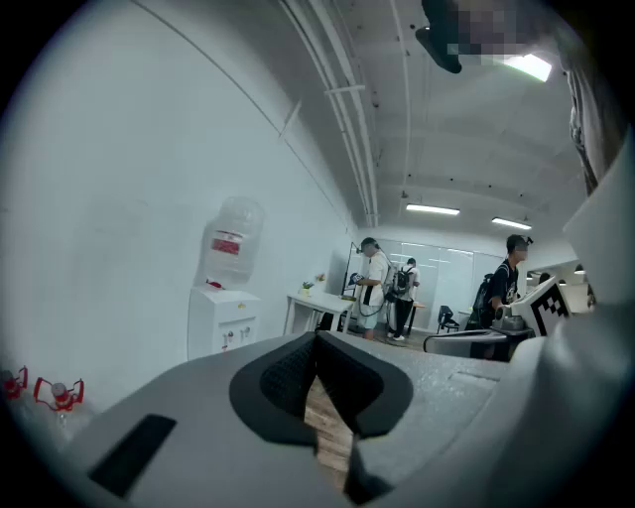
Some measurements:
> how far is it the surface at [350, 229] to the surface at [278, 225]
Reply in plain English.
approx 272 centimetres
> is the surface at [332, 144] closer than 500 centimetres to the camera
Write 1 for yes and 0 for no.
1
> How far is the surface at [200, 334] away from the bottle at [231, 244]? Reply in plain English.
About 50 centimetres.
